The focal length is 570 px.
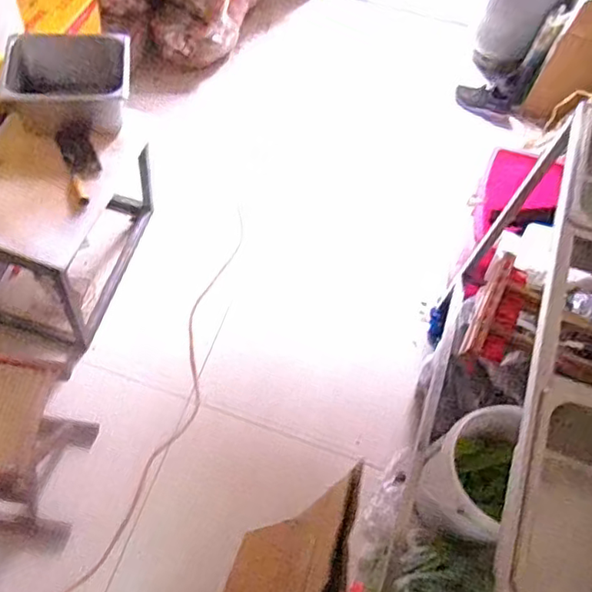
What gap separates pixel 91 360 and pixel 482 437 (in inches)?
42.23

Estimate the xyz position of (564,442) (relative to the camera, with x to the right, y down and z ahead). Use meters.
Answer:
(0.447, 0.251, 1.000)

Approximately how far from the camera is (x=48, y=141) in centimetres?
147.4

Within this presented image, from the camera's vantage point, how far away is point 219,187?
6.903ft

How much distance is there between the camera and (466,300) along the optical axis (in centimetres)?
162.9

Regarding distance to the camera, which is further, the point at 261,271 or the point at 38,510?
the point at 261,271

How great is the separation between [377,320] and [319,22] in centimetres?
142.4

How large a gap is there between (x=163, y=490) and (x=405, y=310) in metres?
0.939

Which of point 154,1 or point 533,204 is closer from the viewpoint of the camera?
point 533,204

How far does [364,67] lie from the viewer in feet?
8.630

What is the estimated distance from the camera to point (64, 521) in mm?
1326

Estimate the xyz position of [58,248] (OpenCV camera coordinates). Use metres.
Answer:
(-0.571, -0.112, 1.338)

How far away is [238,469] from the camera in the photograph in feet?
4.943

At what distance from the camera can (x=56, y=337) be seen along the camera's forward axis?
1.603 meters

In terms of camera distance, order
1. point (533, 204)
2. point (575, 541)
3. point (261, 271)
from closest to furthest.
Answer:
point (575, 541) → point (533, 204) → point (261, 271)

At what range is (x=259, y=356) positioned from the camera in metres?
1.709

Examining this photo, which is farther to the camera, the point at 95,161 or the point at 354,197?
the point at 354,197

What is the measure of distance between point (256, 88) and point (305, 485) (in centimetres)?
168.0

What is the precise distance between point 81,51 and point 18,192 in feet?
1.391

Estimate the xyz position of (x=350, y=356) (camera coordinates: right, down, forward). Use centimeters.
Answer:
(16.0, 18.7, 174.5)

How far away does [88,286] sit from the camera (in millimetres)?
1682

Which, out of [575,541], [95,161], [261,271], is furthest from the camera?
[261,271]

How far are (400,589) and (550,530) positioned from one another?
398mm
